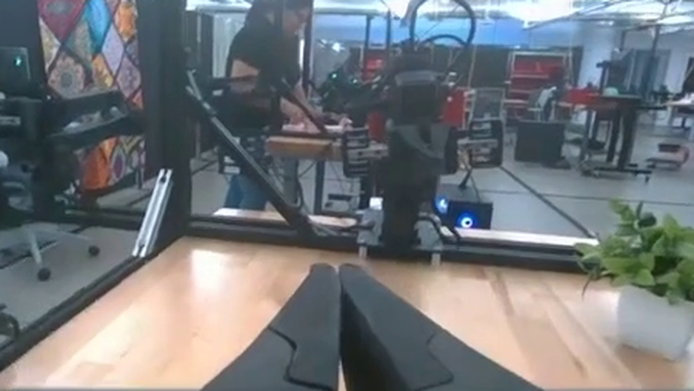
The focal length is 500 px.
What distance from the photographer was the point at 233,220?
0.829 m

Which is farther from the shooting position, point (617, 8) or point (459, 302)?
point (617, 8)

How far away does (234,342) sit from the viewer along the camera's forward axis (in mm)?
489

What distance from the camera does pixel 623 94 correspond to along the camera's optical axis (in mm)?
5303

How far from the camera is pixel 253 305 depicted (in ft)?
1.880

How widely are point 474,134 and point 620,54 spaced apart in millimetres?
5424

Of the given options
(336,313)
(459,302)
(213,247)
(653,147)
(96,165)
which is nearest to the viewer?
(336,313)

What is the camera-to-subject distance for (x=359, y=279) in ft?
0.322

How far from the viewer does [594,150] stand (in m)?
5.450

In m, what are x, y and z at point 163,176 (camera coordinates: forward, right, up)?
(0.764, -0.290, 0.031)

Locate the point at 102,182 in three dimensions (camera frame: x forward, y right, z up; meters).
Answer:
(3.345, -1.722, 0.094)

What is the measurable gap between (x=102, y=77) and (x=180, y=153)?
3257 mm

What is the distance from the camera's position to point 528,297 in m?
0.653

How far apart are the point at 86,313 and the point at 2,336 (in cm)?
9.9

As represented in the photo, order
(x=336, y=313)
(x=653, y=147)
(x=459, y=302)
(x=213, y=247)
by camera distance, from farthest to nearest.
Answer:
1. (x=653, y=147)
2. (x=213, y=247)
3. (x=459, y=302)
4. (x=336, y=313)

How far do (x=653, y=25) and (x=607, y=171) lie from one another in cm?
144.9

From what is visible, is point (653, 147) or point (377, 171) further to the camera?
point (653, 147)

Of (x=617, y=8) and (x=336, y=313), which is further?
(x=617, y=8)

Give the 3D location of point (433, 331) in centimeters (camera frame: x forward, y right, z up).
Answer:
(7.7, 1.3, -2.1)

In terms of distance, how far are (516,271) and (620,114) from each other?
5.329 metres

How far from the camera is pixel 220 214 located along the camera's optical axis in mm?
900

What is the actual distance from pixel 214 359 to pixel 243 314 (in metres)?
0.097

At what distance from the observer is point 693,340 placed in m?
0.571
